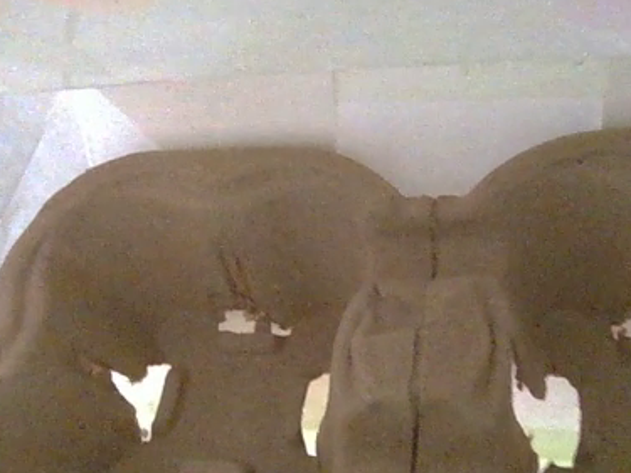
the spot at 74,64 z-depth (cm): 20.6
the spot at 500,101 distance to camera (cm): 19.0
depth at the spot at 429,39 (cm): 19.0
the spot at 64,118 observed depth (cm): 20.9
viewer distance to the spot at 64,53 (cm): 20.6
